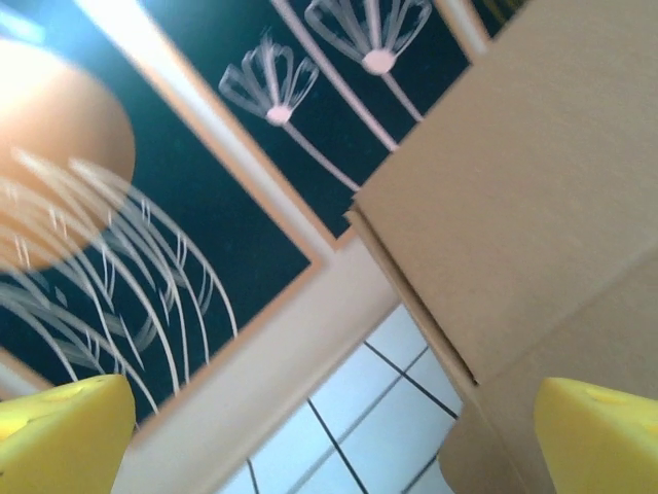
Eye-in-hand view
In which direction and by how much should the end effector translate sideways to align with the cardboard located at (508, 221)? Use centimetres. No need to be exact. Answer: Right 8 cm
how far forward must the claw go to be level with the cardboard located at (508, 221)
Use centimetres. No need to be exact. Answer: 11 cm
